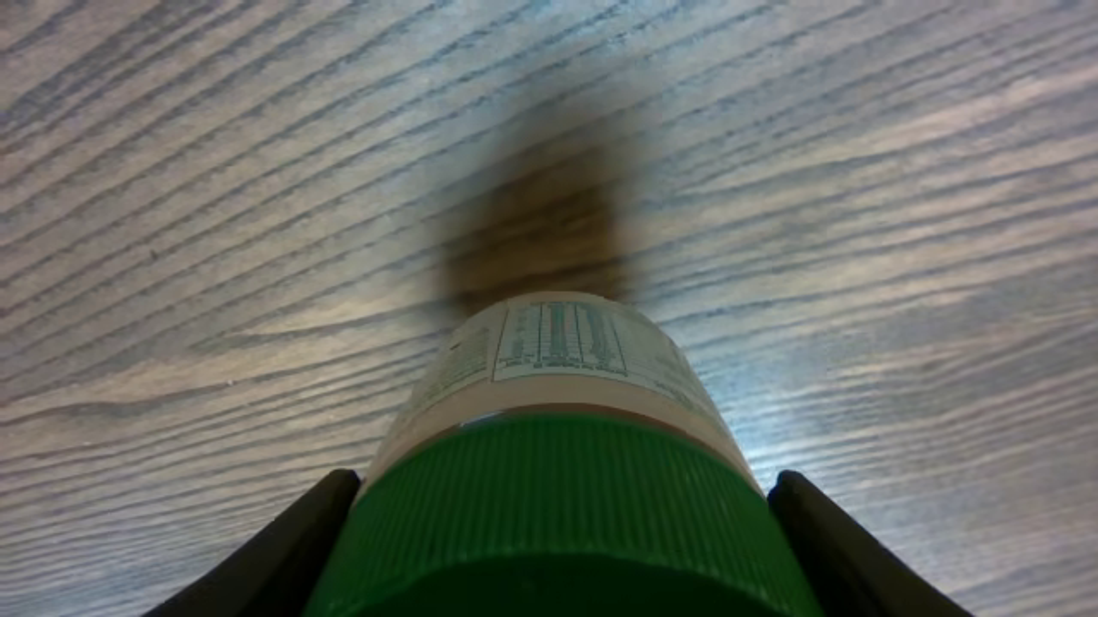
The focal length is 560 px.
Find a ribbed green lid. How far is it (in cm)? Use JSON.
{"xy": [555, 513], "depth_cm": 5.8}
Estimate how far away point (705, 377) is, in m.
0.171
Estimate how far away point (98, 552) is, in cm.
20.3
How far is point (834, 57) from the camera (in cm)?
13.9
